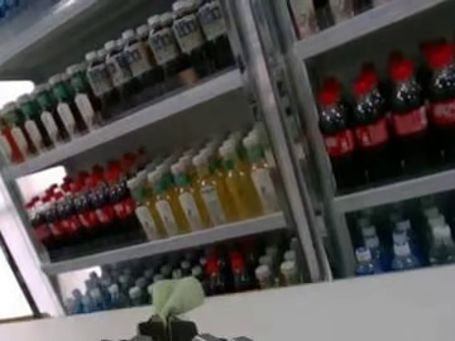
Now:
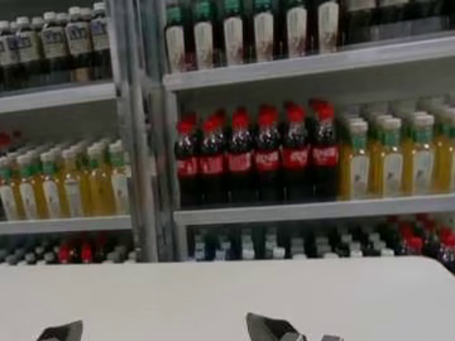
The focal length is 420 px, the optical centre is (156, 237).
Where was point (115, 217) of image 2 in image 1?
[263, 218]
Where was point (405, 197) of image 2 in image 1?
out of view
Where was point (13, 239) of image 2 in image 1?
[157, 257]
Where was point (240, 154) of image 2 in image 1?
[411, 111]
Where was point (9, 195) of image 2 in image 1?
[146, 215]
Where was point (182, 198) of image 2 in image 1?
[339, 181]
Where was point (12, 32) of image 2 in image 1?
[119, 49]
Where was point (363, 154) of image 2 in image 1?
out of view
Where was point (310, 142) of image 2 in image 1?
out of view
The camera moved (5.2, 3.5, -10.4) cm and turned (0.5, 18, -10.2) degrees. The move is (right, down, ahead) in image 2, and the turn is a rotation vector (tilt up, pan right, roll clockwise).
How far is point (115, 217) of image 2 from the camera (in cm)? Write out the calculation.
In image 1: (263, 218)
Lens distortion: small
Corrected for the turn = (263, 218) rotated by (-0.5, -18, 10.2) degrees = (131, 229)
Shift in x = 131 - 115 = 16 px
Pixels from centre = 131 - 156 = -25 px
Depth = (focal length · move right - pixels from centre · move ahead) / shift = (420 · 5.2 - (-25) · (-10.4)) / 16 = (2184 - 260) / 16 = 1924 / 16 = 120.2 cm
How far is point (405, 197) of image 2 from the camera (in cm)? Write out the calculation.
In image 1: out of view, so can't triangulate
Depth ≈ 102.3 cm
